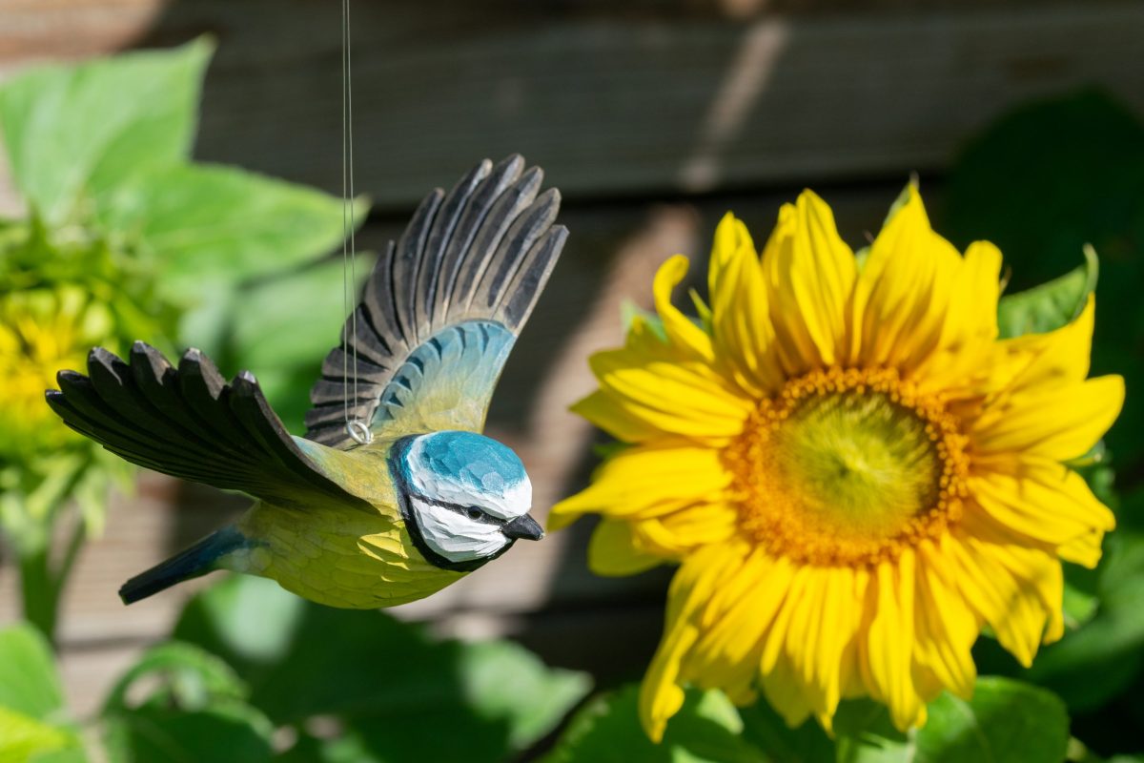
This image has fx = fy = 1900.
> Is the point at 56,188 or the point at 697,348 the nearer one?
point at 697,348
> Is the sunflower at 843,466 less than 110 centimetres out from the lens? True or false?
true
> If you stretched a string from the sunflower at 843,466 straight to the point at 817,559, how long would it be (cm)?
2.9
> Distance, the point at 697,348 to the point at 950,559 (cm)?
9.2
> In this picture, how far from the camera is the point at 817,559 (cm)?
54.1
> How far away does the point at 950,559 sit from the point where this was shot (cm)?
52.1
